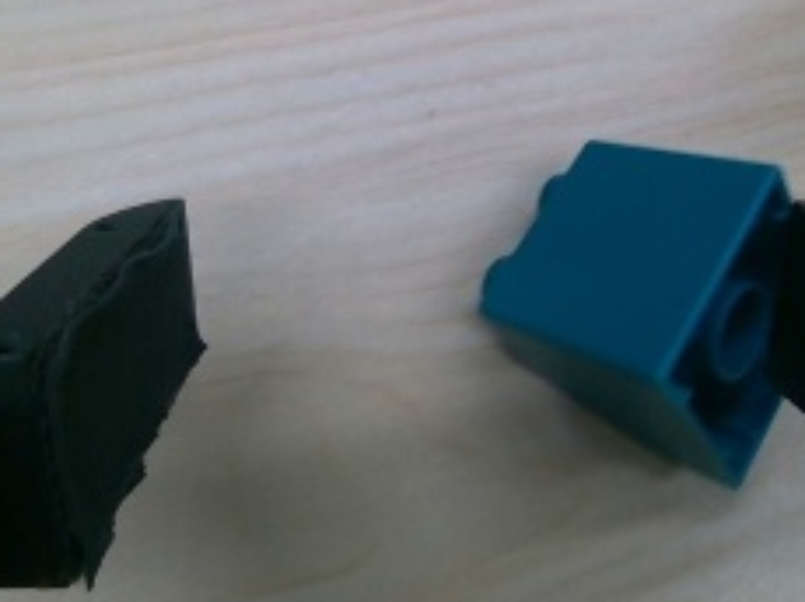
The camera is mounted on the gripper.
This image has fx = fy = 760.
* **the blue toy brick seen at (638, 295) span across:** 3.1 centimeters
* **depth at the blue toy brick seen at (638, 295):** 9.5 centimeters
